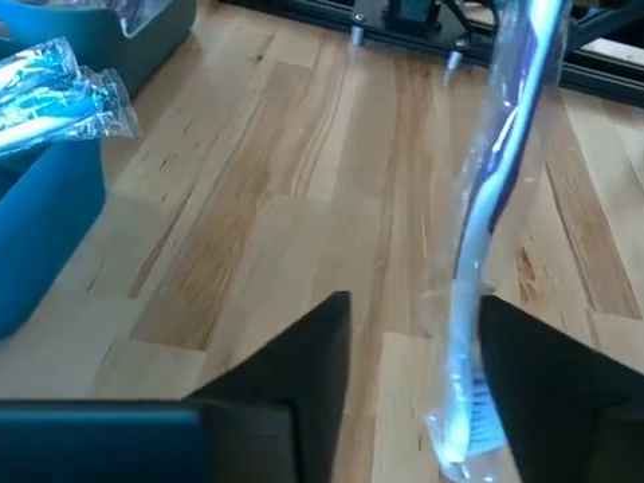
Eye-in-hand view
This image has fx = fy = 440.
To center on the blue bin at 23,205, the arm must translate left.
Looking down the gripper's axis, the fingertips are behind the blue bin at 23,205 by 7.6 cm.
